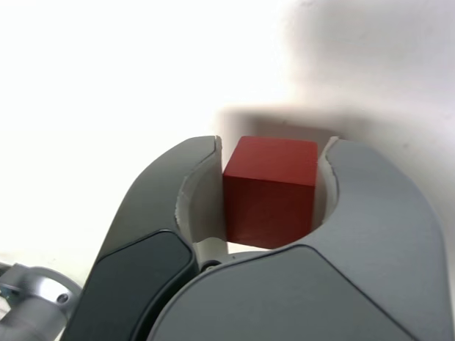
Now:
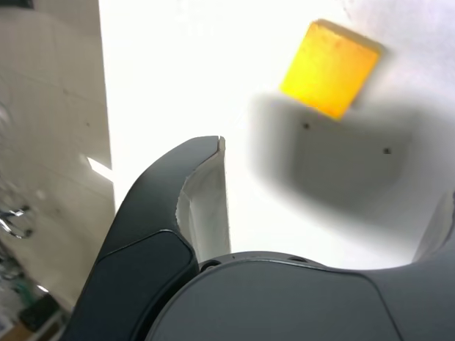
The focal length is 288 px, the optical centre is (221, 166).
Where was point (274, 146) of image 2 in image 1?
out of view
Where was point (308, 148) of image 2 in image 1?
out of view
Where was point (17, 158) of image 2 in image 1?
out of view
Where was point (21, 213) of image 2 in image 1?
out of view
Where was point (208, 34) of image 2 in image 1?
out of view
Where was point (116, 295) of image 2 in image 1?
on the gripper
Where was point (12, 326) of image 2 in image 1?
out of view
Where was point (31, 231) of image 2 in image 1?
out of view
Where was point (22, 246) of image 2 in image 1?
out of view
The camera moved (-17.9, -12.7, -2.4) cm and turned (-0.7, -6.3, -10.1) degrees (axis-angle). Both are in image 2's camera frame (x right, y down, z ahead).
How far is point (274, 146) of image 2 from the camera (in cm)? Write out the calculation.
Same point in image 1: out of view, so can't triangulate
Estimated depth ≈ 23.6 cm
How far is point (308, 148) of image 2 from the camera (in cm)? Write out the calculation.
Same point in image 1: out of view, so can't triangulate
Estimated depth ≈ 22.4 cm
